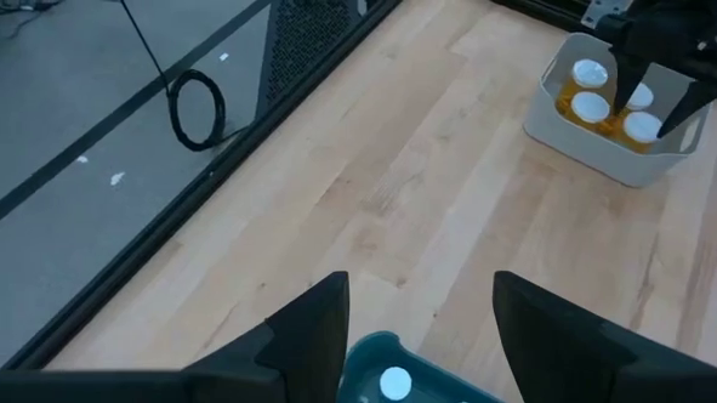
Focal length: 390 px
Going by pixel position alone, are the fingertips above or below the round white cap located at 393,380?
above
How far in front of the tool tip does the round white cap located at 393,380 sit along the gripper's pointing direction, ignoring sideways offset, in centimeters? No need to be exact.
17 centimeters
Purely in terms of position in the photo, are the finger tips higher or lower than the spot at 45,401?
higher
